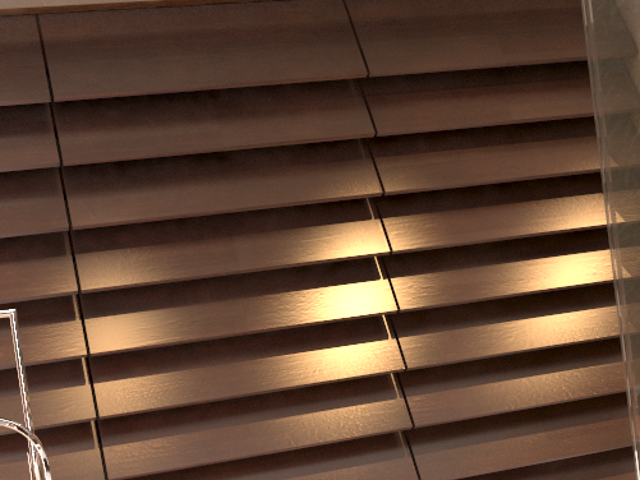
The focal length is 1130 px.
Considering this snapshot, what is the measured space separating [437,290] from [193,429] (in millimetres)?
907

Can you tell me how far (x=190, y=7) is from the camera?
3669mm

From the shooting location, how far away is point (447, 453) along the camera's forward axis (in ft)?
12.1

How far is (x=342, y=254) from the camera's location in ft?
11.8

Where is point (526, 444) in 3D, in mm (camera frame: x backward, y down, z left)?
(-3748, 688, -695)

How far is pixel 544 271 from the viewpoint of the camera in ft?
12.5

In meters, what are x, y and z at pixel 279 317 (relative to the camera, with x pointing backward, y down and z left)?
(-3.53, 0.24, 0.13)

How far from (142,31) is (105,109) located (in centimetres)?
28

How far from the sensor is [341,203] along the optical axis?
370cm

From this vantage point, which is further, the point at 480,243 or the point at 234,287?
the point at 480,243

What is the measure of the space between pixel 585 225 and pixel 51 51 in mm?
1810

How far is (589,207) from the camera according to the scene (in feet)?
12.7

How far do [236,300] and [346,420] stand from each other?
52cm

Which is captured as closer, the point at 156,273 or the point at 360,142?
the point at 156,273

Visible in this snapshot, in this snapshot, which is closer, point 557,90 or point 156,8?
point 156,8

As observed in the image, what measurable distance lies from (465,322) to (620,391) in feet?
1.96

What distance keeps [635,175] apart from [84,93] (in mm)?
1940

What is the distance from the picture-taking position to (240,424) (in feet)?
11.5

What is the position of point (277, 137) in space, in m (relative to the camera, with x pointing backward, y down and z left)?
(-3.56, -0.32, 0.13)

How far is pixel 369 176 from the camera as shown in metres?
3.66

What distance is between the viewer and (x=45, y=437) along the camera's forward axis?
338 centimetres
